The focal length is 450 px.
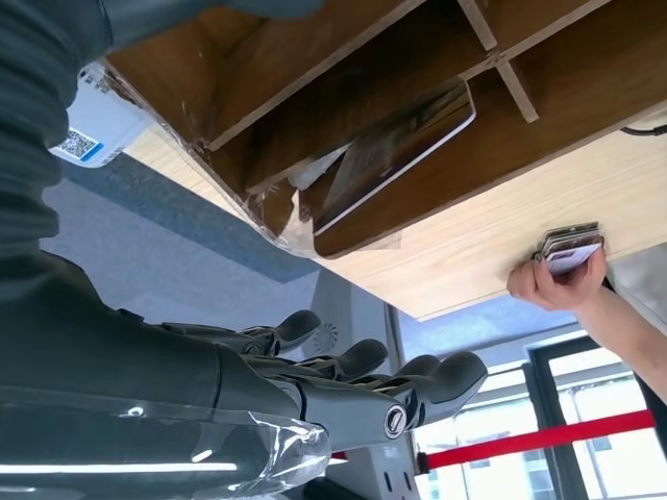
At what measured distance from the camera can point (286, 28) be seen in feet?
0.532

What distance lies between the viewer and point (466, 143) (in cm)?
15.4

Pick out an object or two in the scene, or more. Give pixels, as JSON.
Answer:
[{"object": "glossy card", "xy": [394, 156]}]

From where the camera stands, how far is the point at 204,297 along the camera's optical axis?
2.224 m

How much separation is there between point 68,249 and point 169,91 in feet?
6.313

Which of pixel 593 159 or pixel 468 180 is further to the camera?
pixel 593 159

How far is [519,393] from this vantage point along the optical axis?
3.444 meters

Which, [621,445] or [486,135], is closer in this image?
[486,135]

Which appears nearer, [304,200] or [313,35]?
[313,35]

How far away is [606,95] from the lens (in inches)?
5.02

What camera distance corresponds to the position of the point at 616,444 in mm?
2904

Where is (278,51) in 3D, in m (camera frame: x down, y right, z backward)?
(-0.069, -0.019, -0.158)

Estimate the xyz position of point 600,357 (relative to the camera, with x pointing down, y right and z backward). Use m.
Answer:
(0.792, 1.962, -3.147)

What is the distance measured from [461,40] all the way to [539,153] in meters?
0.043

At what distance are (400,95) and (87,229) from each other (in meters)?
1.833

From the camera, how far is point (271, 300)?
7.540 feet

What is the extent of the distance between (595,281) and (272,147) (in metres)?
0.457

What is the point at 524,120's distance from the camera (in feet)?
0.465
